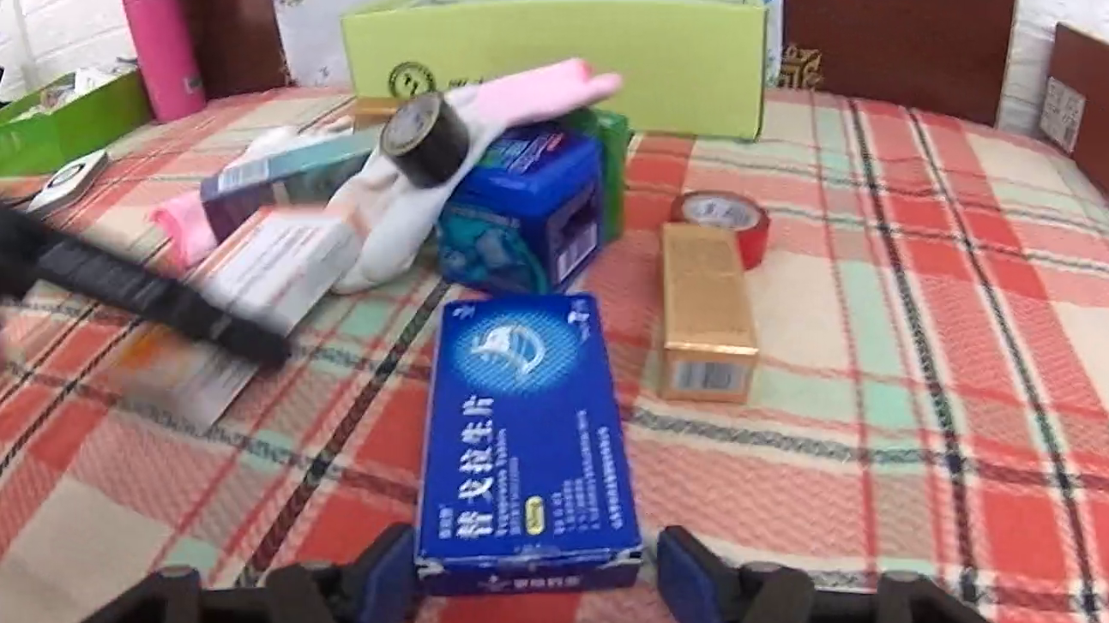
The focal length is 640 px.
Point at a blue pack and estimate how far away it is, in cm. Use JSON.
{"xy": [526, 493], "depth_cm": 16.5}
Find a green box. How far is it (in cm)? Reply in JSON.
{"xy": [684, 37], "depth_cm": 33.0}
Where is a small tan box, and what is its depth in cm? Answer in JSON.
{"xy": [707, 315], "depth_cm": 21.0}
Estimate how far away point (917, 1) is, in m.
0.38
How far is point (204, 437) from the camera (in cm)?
21.2
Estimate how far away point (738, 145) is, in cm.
36.7
